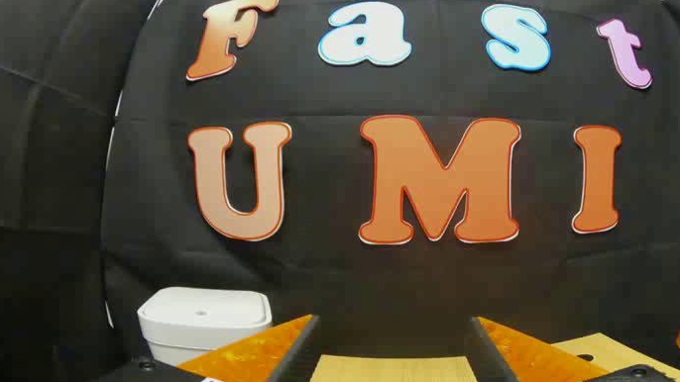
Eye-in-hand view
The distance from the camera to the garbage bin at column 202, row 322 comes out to four hundred twenty-five millimetres.
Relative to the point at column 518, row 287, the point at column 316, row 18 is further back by one hundred nineteen millimetres.
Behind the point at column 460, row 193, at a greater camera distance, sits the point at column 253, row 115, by one hundred ten millimetres.
